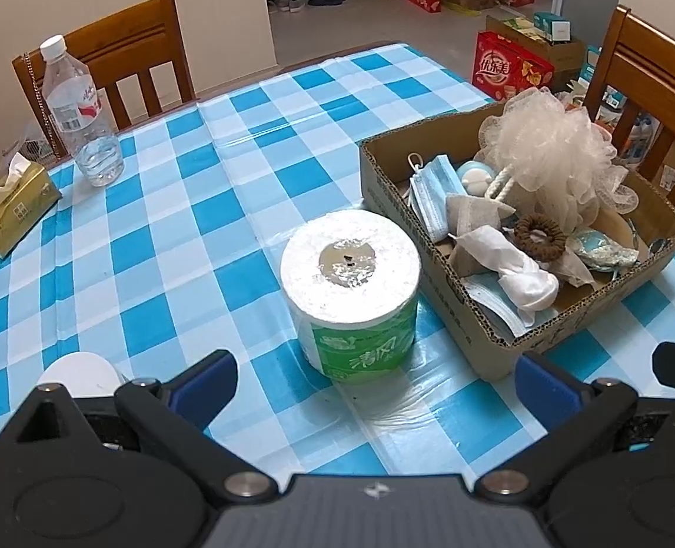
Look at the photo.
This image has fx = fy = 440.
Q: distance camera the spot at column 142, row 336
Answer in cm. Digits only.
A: 40.8
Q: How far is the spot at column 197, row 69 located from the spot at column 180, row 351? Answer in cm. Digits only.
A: 205.4
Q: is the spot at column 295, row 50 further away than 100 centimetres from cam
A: Yes
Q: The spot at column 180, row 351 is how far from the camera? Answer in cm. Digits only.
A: 39.6
